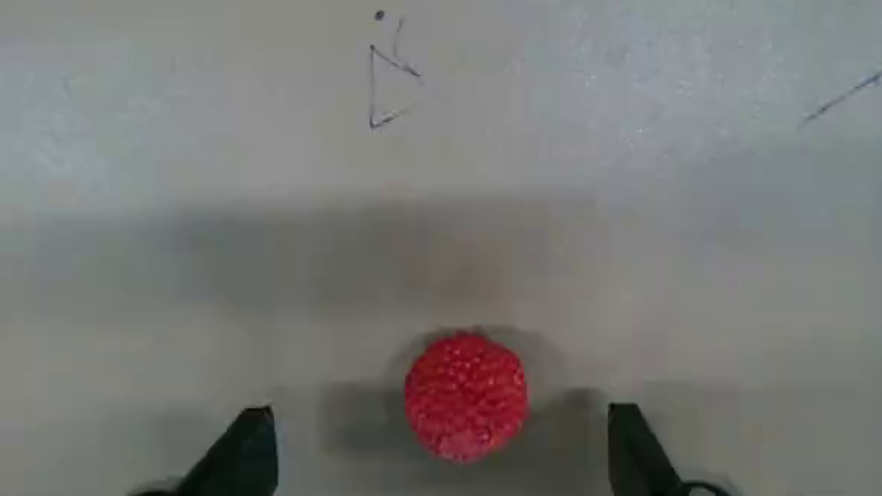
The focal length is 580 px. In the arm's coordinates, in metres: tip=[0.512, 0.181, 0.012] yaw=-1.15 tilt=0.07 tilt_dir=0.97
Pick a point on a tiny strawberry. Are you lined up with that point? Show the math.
Tiny strawberry: pixel (467, 393)
Where the gripper would land: (447, 410)
Gap right in the image ≈ 0.006 m
Gap up in the image ≈ 0.009 m
Image right, in the arm's axes = (cos(yaw), sin(yaw)) = (cos(-1.15), sin(-1.15)) = (0.408, -0.913)
Image up, in the arm's axes = (-sin(yaw), cos(yaw)) = (0.913, 0.408)
Move = gap right × image right + gap up × image up = 0.006 × (0.408, -0.913) + 0.009 × (0.913, 0.408) = (0.011, -0.002) m
Goal = tip + move = (0.512, 0.181) + (0.011, -0.002) = (0.523, 0.179) m
Distance to move = √(0.011² + (-0.002)²) = 0.011 m
Lined up (within 0.02 m)? 0.011 < 0.02, so yes
